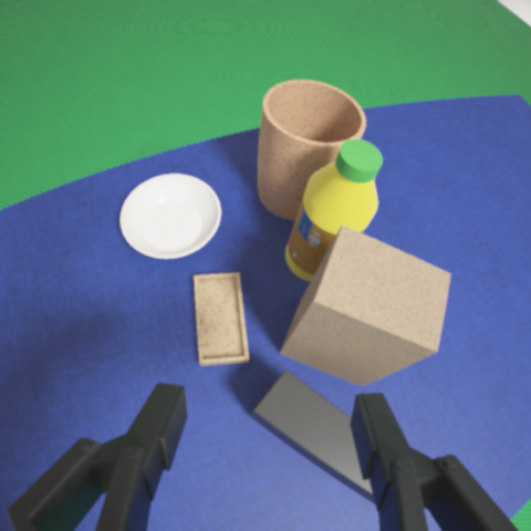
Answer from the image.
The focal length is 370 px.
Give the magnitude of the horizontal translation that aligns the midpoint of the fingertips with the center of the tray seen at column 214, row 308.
About 93 mm.

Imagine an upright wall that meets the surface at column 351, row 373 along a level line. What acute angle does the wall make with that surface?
About 0 degrees.

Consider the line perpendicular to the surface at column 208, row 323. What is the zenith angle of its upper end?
About 0 degrees.

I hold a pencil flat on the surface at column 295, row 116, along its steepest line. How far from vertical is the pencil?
About 3 degrees.

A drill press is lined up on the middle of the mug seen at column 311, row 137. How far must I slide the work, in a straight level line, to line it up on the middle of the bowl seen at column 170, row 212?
About 134 mm.

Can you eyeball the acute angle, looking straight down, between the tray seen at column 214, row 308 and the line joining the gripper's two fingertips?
About 80 degrees.

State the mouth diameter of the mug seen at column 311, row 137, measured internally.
About 82 mm.

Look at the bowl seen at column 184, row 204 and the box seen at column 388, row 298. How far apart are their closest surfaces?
About 96 mm.

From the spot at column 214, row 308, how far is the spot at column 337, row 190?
About 150 mm.

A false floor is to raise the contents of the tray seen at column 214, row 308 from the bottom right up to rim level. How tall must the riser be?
About 8 mm.

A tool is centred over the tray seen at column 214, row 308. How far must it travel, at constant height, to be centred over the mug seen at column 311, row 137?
About 163 mm.

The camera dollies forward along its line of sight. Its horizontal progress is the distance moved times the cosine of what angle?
About 62 degrees.

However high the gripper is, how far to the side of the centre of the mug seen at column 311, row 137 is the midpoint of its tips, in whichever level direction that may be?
About 243 mm.

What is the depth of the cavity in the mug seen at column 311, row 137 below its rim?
About 111 mm.

